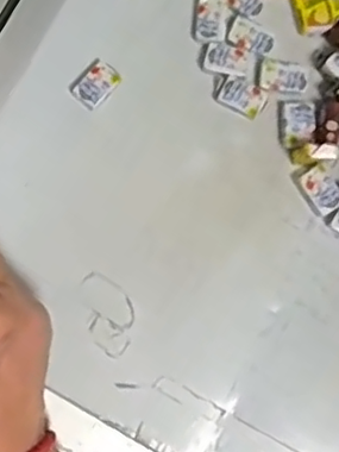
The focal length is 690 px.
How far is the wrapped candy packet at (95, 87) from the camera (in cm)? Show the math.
Edges: (111, 66), (78, 102)
Physical span ≈ 2.8 cm
Apparent span = √((111 - 78)² + (102 - 66)²) = 49 px
Distance = focal length × physical span / apparent span = 690 × 2.8 / 49 = 39.4 cm
